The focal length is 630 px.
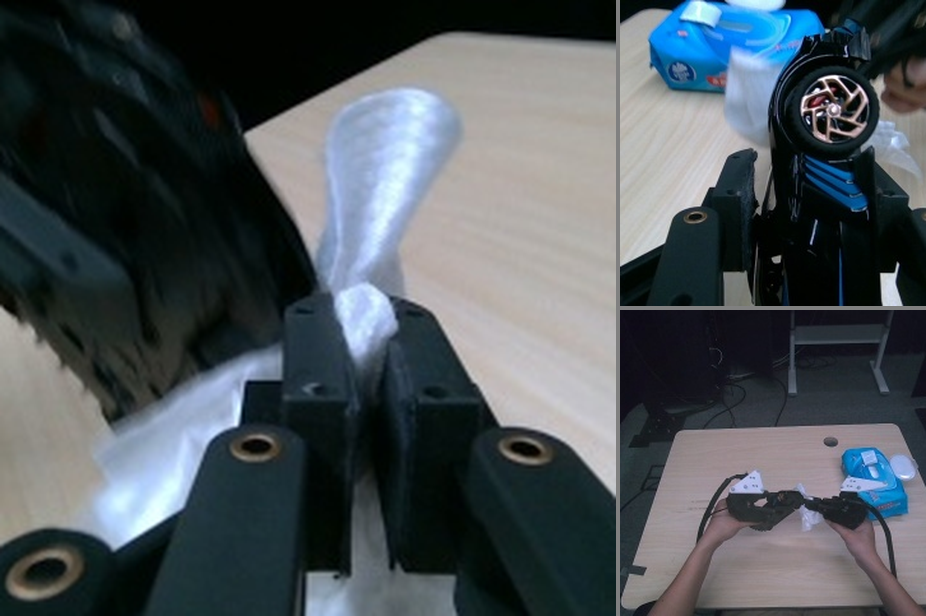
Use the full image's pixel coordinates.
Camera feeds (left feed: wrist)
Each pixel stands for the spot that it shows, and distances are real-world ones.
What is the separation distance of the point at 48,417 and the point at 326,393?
0.28 meters

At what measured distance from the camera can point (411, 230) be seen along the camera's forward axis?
35.7 centimetres

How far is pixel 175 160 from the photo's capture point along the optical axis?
0.14m

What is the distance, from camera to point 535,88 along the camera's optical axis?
0.46m

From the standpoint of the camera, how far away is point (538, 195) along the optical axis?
0.35m

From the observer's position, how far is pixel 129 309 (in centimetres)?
12.8

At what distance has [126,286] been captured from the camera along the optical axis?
122mm

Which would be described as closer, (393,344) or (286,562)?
(286,562)

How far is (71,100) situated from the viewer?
0.15 metres

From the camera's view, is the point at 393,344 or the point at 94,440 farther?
the point at 94,440

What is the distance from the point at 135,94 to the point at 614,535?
5.19 inches

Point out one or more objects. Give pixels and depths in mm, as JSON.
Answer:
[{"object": "white wet wipe", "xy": [388, 169], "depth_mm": 123}]

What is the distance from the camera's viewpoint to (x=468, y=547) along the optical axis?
0.235 feet

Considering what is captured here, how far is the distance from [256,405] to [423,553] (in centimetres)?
2.8

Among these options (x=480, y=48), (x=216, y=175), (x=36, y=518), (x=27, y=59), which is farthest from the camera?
(x=480, y=48)

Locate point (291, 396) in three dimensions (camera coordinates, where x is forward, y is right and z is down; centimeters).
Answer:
(7.5, -0.2, 1.0)

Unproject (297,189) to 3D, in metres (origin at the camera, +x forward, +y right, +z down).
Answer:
(0.437, -0.007, -0.082)
